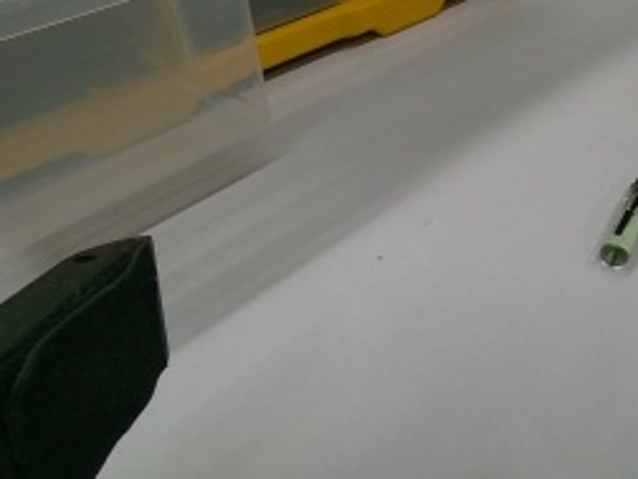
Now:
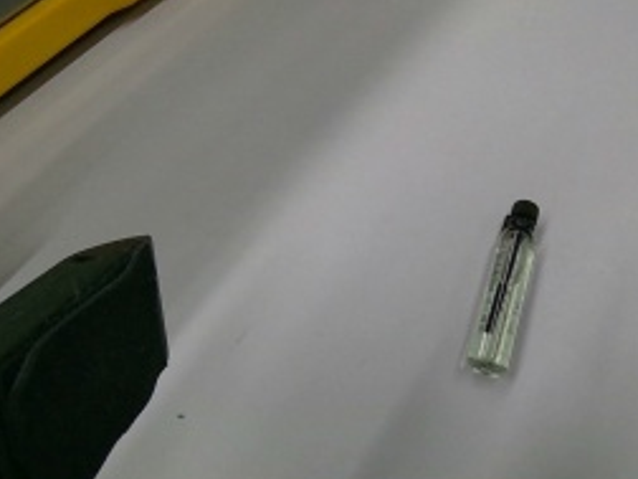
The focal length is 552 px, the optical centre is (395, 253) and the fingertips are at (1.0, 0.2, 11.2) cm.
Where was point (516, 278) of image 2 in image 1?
out of view
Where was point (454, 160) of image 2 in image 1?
[594, 149]
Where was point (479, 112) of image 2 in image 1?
[615, 125]
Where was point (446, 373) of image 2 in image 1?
[581, 260]
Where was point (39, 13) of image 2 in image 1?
[299, 26]
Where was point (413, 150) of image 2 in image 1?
[563, 140]
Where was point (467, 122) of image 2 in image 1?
[605, 129]
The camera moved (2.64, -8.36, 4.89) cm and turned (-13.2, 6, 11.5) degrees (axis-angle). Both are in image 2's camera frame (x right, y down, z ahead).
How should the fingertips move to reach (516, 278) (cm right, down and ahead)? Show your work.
In image 1: out of view, so can't triangulate
Estimated depth ≈ 15.3 cm
Right of the camera = (x - centre x) * depth / focal length = (516 - 395) * 15.3 / 552 = 3.4 cm
Down from the camera = (y - centre y) * depth / focal length = (278 - 253) * 15.3 / 552 = 0.7 cm
Offset = (right, down, depth) - fingertips = (3.4, 0.7, 15.3) - (1.0, 0.2, 11.2) = (2.4, 0.5, 4.1) cm
Would the fingertips close on that exact spot? no
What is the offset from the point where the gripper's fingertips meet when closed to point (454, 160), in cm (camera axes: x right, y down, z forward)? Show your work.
In image 1: (594, 149)
Lens distortion: small
Corrected for the turn = (594, 149) rotated by (13.2, -6, -11.5) degrees = (505, -20)
Shift in y = -20 - 160 = -180 px
Pixels from centre = -20 - 253 = -273 px
Depth = (focal length * move down - pixels from centre * move ahead) / shift = (552 * (-8.36) - (-273) * 4.89) / (-180) = (-4614.72 - (-1334.97)) / (-180) = -3279.75 / (-180) = 18.2 cm
Right of the camera = (x - centre x) * depth / focal length = (454 - 395) * 18.2 / 552 = 1.9 cm
Down from the camera = (y - centre y) * depth / focal length = (160 - 253) * 18.2 / 552 = -3.1 cm
Offset = (right, down, depth) - fingertips = (1.9, -3.1, 18.2) - (1.0, 0.2, 11.2) = (0.9, -3.3, 7.0) cm
Would the fingertips close on that exact spot? no
